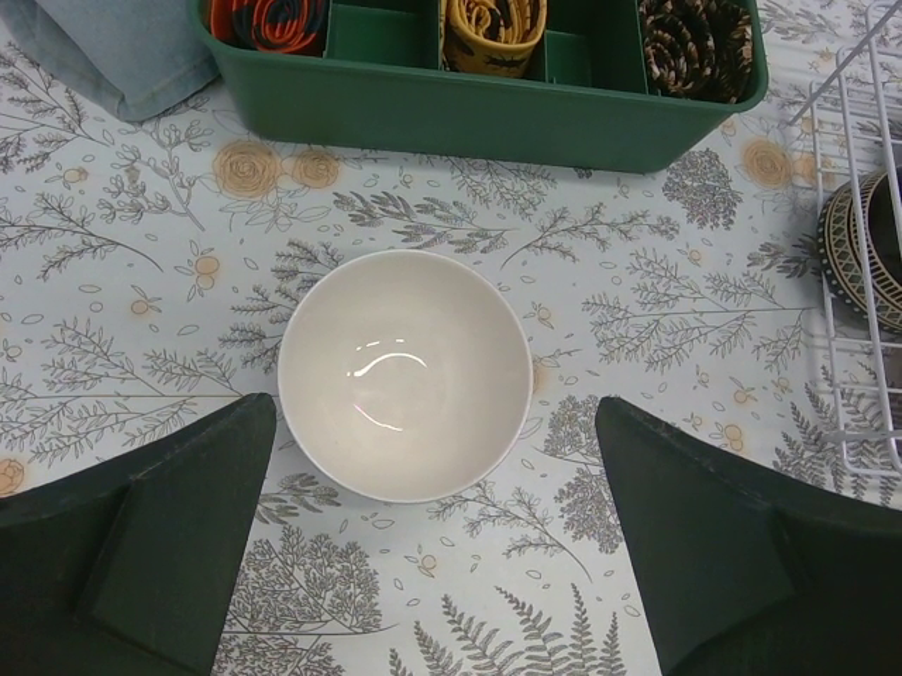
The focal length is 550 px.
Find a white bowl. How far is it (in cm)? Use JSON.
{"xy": [408, 373], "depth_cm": 31.5}
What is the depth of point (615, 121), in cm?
30.7
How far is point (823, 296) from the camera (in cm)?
37.4
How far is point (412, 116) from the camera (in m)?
0.31
